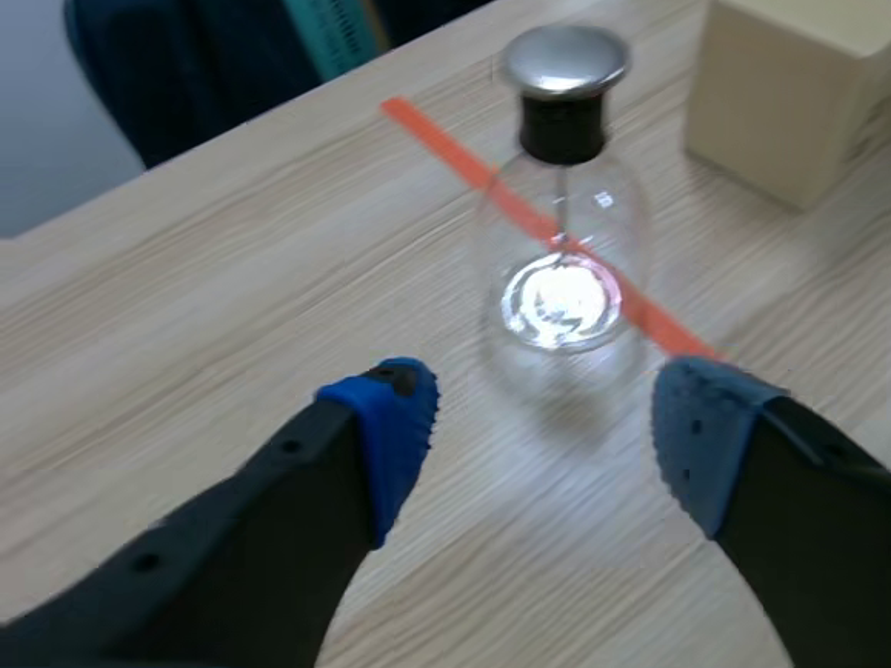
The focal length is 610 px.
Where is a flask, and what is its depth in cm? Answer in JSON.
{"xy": [559, 331], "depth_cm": 32.4}
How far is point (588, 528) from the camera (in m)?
0.28
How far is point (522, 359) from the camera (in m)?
0.34
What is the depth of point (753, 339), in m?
0.33
